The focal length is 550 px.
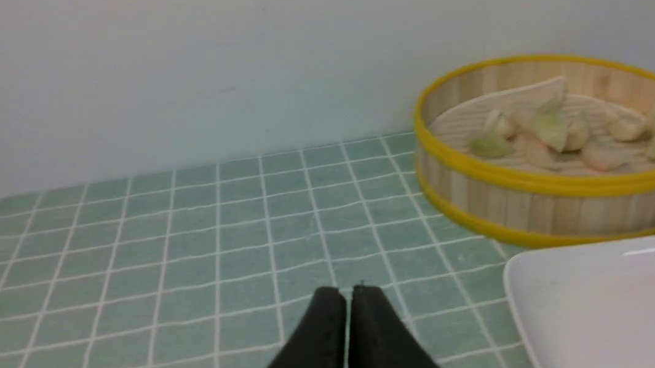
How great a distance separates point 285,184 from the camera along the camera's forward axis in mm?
578

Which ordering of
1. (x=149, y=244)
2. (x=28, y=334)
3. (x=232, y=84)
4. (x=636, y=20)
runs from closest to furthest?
(x=28, y=334) < (x=149, y=244) < (x=232, y=84) < (x=636, y=20)

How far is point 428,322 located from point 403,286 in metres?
0.042

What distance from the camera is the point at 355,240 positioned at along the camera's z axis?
1.607 feet

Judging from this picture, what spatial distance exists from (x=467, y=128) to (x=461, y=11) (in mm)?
125

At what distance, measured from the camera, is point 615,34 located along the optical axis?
2.095ft

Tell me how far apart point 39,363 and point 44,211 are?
21.4 cm

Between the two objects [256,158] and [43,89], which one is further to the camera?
[256,158]

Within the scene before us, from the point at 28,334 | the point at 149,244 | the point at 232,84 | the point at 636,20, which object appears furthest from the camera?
the point at 636,20

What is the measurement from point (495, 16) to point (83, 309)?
0.494 meters

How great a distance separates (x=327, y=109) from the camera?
2.039 feet

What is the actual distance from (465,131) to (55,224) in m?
0.425

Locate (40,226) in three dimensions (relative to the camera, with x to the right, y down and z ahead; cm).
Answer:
(-28.2, 4.2, 55.5)

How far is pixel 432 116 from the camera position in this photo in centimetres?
59.2

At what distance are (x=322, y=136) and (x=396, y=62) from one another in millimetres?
117

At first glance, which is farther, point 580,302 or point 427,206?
point 427,206

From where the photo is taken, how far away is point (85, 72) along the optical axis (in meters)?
0.552

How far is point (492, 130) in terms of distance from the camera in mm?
536

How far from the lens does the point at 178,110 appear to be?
0.591 meters

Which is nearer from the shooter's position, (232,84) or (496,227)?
(496,227)

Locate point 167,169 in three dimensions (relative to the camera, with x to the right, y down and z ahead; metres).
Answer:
(-0.179, -0.016, 0.626)

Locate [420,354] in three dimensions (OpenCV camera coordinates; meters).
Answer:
(0.015, 0.027, 0.086)

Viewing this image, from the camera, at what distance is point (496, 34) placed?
61.1cm
